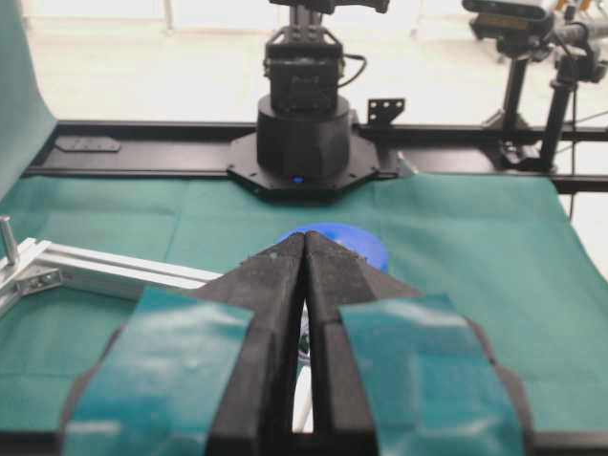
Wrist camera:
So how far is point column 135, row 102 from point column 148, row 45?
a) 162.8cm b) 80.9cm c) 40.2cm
b
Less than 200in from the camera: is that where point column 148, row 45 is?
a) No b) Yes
b
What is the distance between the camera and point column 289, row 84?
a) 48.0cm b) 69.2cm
b
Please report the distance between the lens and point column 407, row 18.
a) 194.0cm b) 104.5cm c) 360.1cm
c
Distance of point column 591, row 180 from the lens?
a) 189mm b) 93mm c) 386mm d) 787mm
d
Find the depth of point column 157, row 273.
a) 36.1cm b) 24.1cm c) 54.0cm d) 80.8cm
c
